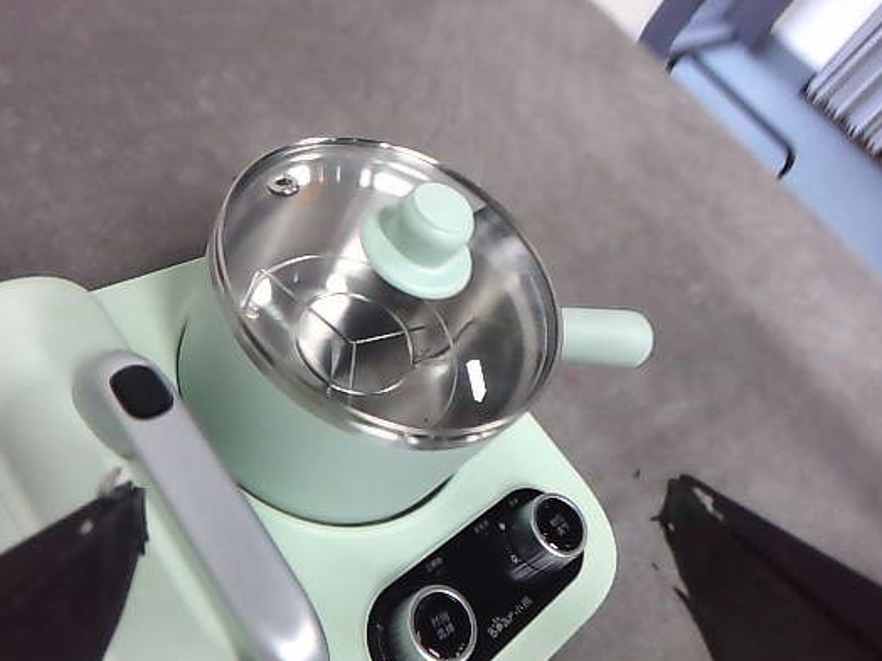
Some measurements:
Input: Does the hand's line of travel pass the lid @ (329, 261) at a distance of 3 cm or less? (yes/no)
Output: no
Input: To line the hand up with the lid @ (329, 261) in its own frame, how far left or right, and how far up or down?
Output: left 3.5 cm, down 2.2 cm
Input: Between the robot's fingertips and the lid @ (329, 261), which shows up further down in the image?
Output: the robot's fingertips
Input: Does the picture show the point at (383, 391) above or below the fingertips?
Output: above
